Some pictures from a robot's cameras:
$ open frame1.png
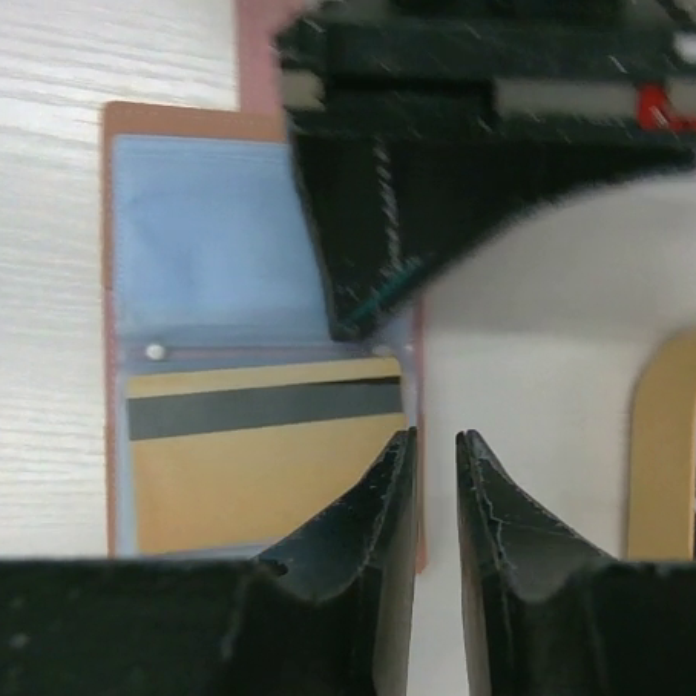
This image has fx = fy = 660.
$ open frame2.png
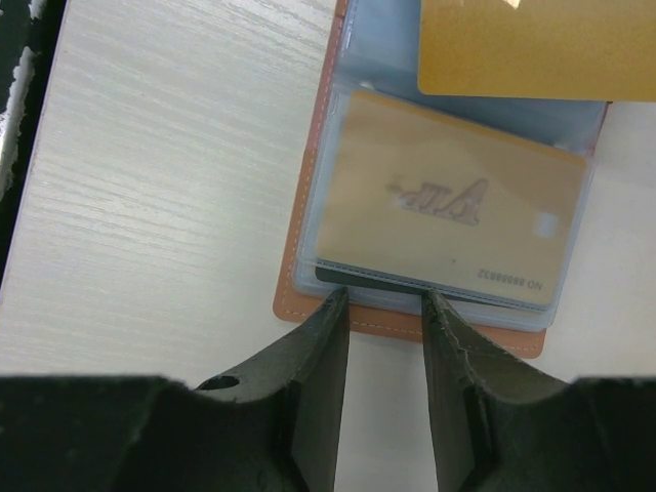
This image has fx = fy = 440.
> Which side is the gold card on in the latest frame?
right
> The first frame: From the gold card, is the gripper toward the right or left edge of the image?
right
